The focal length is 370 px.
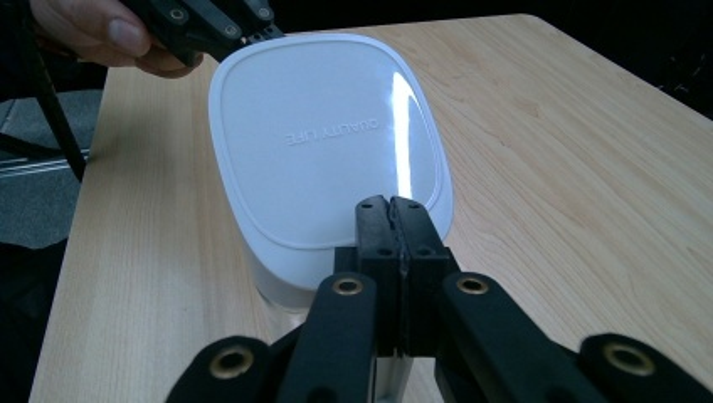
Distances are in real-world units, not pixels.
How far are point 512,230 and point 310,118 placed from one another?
19.4 cm

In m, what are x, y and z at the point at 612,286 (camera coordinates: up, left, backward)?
(-0.058, -0.173, -0.244)

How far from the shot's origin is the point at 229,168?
0.126 meters

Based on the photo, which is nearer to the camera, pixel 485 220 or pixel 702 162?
pixel 485 220

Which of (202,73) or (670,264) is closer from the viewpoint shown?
(670,264)

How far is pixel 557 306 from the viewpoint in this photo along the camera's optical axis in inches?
9.15

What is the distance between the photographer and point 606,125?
376 mm

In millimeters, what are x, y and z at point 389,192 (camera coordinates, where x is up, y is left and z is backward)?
(3, -12, -137)

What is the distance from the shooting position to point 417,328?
8.0 centimetres

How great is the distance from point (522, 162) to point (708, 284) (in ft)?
0.501

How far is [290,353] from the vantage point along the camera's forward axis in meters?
0.066

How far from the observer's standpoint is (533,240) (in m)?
0.268

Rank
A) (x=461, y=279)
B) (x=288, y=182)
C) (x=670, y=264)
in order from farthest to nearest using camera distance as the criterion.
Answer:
(x=670, y=264), (x=288, y=182), (x=461, y=279)

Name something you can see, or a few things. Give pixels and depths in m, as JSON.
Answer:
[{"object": "lid", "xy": [328, 133], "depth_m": 0.144}]

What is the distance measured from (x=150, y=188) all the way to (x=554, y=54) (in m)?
0.505

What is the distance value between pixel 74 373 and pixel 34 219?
1191mm

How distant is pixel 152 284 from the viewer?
0.229 metres

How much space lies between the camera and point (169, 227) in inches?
10.22
